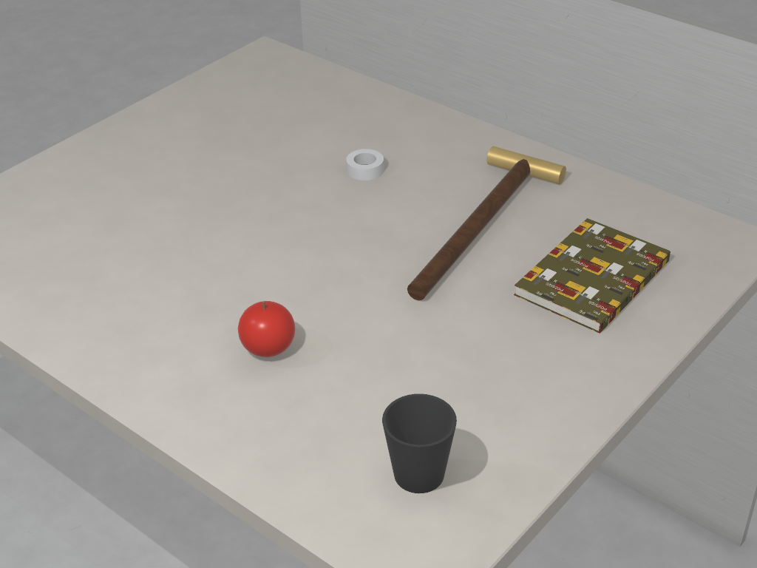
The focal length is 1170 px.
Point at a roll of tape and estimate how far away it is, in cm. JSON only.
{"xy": [364, 170], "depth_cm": 164.0}
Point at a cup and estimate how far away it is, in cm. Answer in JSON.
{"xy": [419, 428], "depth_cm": 121.5}
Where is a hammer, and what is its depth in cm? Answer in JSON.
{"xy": [485, 212], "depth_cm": 154.3}
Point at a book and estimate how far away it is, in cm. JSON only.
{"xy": [592, 274], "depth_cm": 144.8}
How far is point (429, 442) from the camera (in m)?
1.22
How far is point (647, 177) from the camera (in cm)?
175.9
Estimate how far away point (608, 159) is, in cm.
179.1
